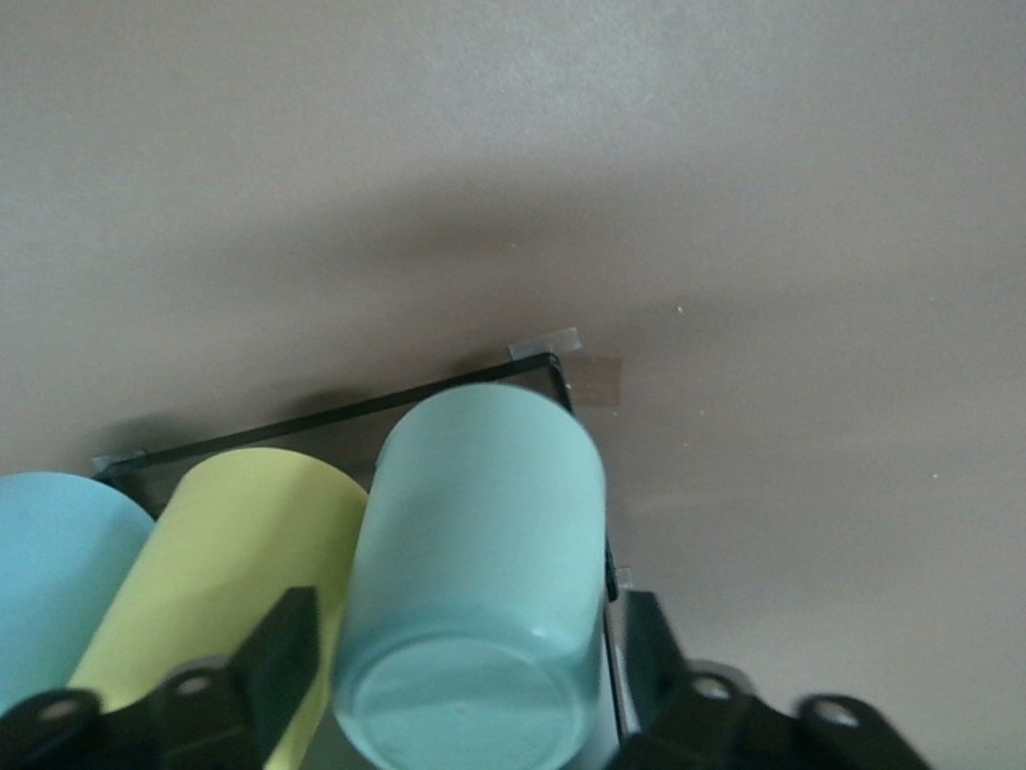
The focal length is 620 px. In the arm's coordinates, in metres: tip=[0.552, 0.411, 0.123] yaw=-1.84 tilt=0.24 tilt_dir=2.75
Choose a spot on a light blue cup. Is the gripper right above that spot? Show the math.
Light blue cup: at (468, 661)
Where the gripper would land: (476, 613)
Gap right in the picture ≈ 0.001 m
Gap up in the picture ≈ 0.018 m (as if seen from straight overhead; perspective puts the point's pixel below the landing spot)
Picture right, in the arm's axes = (cos(yaw), sin(yaw)) = (cos(-1.84), sin(-1.84)) = (-0.266, -0.964)
Picture up, in the arm's axes = (-sin(yaw), cos(yaw)) = (0.964, -0.266)
Move = gap right × picture right + gap up × picture up = 0.001 × (-0.266, -0.964) + 0.018 × (0.964, -0.266) = (0.017, -0.006) m
Target = tip + move = (0.552, 0.411) + (0.017, -0.006) = (0.569, 0.405) m
Distance to move = √(0.017² + (-0.006)²) = 0.018 m
Lined up (within 0.02 m)? 0.018 < 0.02, so yes
